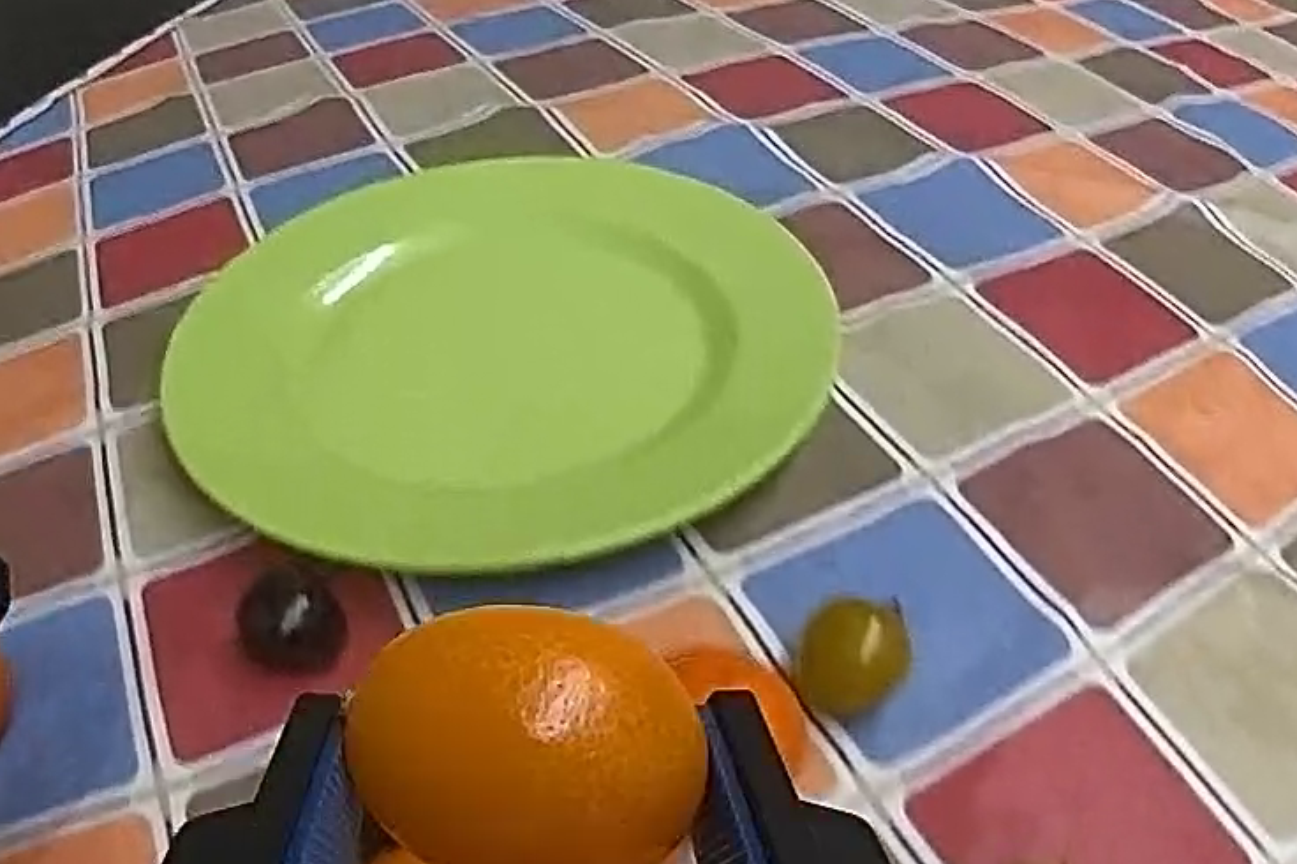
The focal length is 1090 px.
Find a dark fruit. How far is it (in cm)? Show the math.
Location: (288, 618)
Endpoints: (237, 618), (346, 618)
Size in the image = 346 - 237 = 109 px
True size ≈ 2.8 cm
Distance from the camera = focal length * true size / size in the image = 1090 * 2.8 / 109 = 28.0 cm
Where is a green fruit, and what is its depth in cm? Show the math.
Location: (855, 642)
Endpoints: (852, 598), (852, 715)
Size in the image = 715 - 598 = 117 px
True size ≈ 2.7 cm
Distance from the camera = focal length * true size / size in the image = 1090 * 2.7 / 117 = 25.2 cm
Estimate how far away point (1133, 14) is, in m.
0.614
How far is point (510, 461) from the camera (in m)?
0.321
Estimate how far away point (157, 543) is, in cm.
31.3
